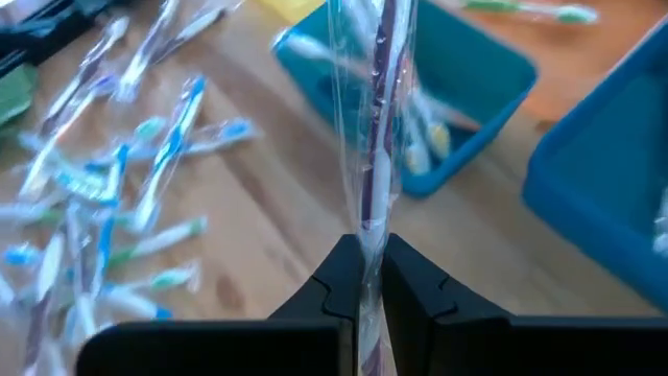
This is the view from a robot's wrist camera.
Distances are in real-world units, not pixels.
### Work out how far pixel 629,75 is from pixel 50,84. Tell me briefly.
Roughly 627 mm in a straight line.

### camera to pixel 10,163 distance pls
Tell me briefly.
Estimated at 391 mm.

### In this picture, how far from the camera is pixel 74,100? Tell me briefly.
Around 399 mm.

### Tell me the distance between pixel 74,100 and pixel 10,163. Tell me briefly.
Roughly 102 mm.

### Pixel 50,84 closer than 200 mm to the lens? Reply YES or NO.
NO

